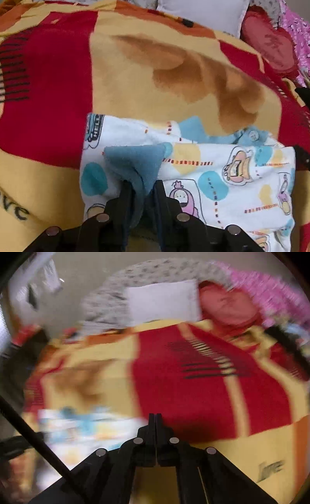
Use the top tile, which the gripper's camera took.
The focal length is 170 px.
Input: Who is nearer to the camera, the big soft blanket @ column 41, row 74 or the red heart-shaped cushion @ column 268, row 41?
Output: The big soft blanket
Input: Kindly provide the distance between the big soft blanket @ column 41, row 74 and the red heart-shaped cushion @ column 268, row 41. Measure in millimeters.
Output: 848 millimetres
Input: In this image, is pixel column 16, row 189 over 60 millimetres away from the camera? (Y/N)
Output: Y
Input: Checking: how far is pixel column 74, row 37 from my camera right now in millimeters?
Output: 135 millimetres
